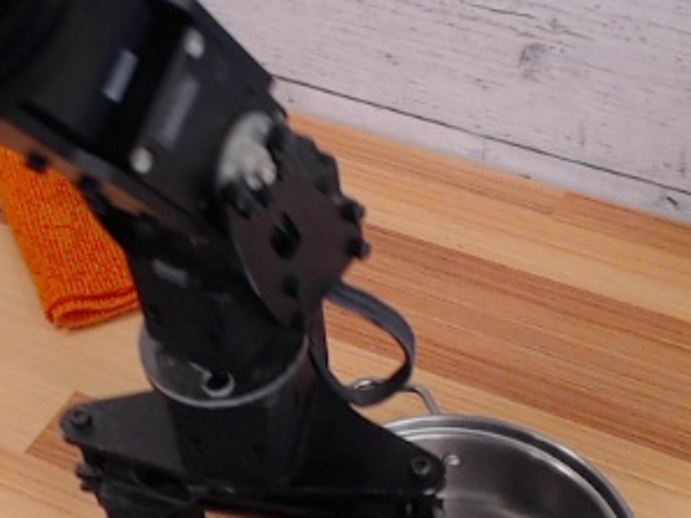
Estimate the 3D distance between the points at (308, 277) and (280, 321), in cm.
1.1
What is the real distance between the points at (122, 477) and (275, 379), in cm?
7.8
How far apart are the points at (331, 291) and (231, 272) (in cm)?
3.3
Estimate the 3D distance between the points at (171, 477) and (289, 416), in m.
0.052
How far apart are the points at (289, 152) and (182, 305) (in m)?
0.047
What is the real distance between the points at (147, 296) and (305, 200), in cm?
4.5
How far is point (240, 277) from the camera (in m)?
0.297
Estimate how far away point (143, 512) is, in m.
0.376
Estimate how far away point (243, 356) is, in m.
0.312
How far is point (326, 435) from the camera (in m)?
0.363
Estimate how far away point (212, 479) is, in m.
0.359
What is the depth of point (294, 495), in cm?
37.4
